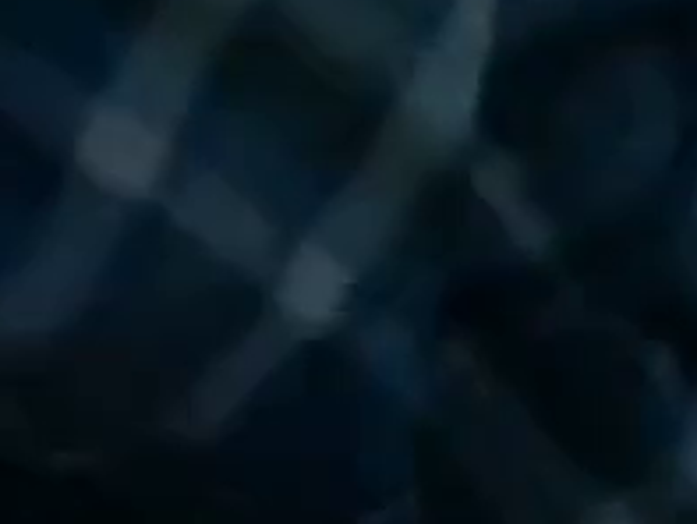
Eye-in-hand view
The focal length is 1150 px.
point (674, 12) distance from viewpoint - 13 cm.
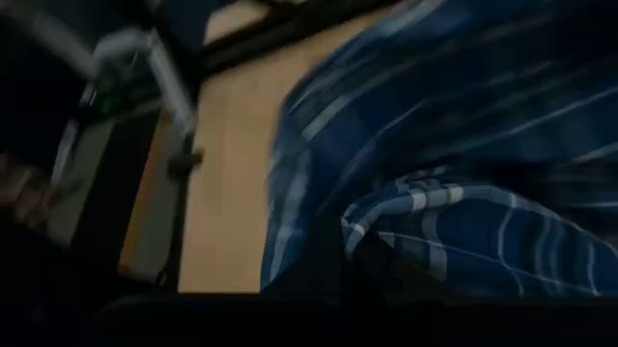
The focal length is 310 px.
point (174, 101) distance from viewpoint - 48 cm.
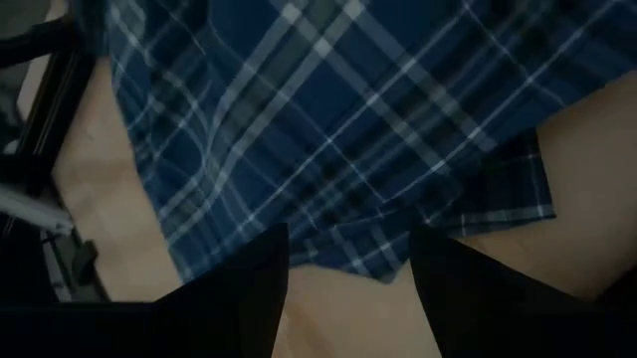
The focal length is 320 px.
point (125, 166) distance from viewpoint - 37 cm.
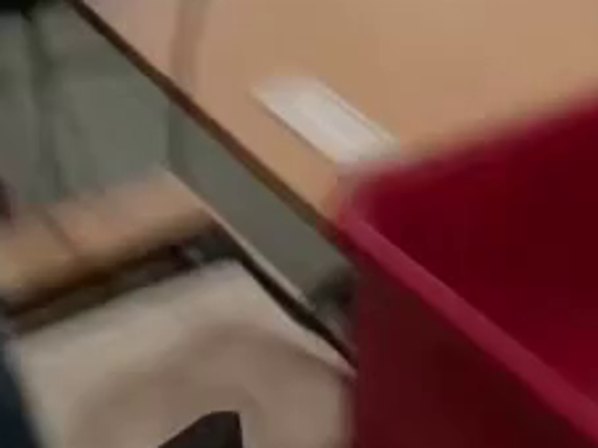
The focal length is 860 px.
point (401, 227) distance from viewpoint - 52 cm.
